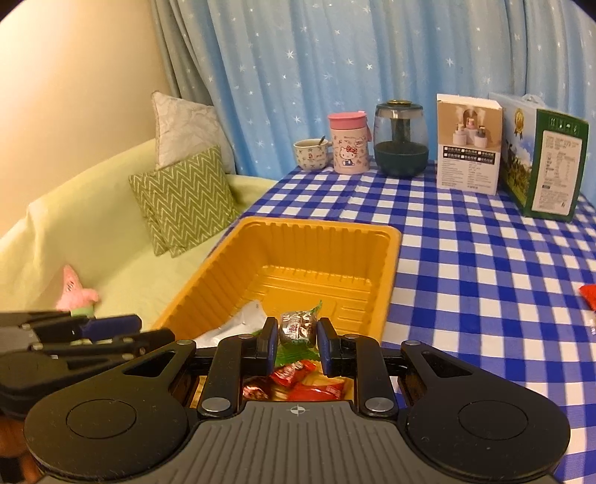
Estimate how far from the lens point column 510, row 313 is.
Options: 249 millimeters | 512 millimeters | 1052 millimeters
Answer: 249 millimeters
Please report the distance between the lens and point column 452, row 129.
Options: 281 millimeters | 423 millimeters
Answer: 423 millimeters
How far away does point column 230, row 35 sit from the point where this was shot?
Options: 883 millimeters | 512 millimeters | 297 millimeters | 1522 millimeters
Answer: 883 millimeters
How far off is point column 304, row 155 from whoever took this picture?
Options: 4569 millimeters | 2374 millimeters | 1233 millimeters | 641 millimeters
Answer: 641 millimeters
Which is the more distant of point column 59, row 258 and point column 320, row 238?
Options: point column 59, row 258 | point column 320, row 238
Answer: point column 59, row 258
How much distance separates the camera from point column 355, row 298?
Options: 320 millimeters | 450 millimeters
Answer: 320 millimeters
